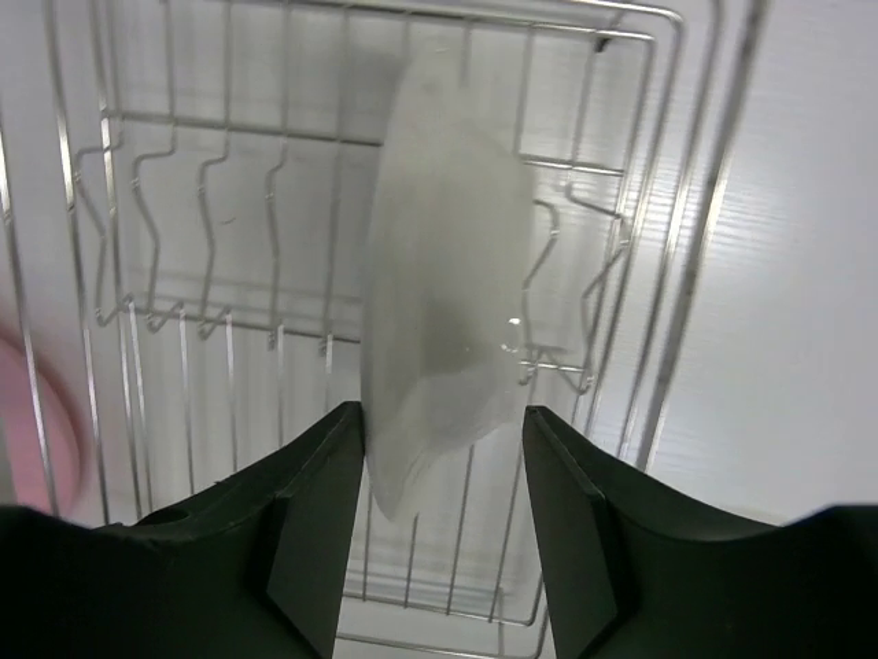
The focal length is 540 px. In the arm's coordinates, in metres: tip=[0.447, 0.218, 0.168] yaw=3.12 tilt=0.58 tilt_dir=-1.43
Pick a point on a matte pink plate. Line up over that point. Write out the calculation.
Matte pink plate: at (17, 411)
Where the gripper would land: (473, 289)
Error right in the image ≈ -0.318 m
Error up in the image ≈ -0.092 m
Image right, in the arm's axes = (cos(yaw), sin(yaw)) = (cos(3.12), sin(3.12)) = (-1.000, 0.022)
Image up, in the arm's axes = (-sin(yaw), cos(yaw)) = (-0.022, -1.000)
Move = error right * image right + error up * image up = -0.318 * (-1.000, 0.022) + (-0.092) * (-0.022, -1.000) = (0.320, 0.085) m
Target = tip + move = (0.447, 0.218) + (0.320, 0.085) = (0.767, 0.303) m
Distance to move = sqrt(0.320^2 + 0.085^2) = 0.331 m
Lined up before the move (within 0.02 m)? 0.331 >= 0.02, so no
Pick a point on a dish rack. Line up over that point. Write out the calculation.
Dish rack: at (221, 122)
Where the gripper would land: (473, 289)
Error right in the image ≈ -0.141 m
Error up in the image ≈ 0.093 m
Image right, in the arm's axes = (cos(yaw), sin(yaw)) = (cos(3.12), sin(3.12)) = (-1.000, 0.022)
Image up, in the arm's axes = (-sin(yaw), cos(yaw)) = (-0.022, -1.000)
Move = error right * image right + error up * image up = -0.141 * (-1.000, 0.022) + 0.093 * (-0.022, -1.000) = (0.139, -0.096) m
Target = tip + move = (0.447, 0.218) + (0.139, -0.096) = (0.586, 0.122) m
Distance to move = sqrt(0.139^2 + (-0.096)^2) = 0.169 m
Lined up before the move (within 0.02 m)? 0.169 >= 0.02, so no
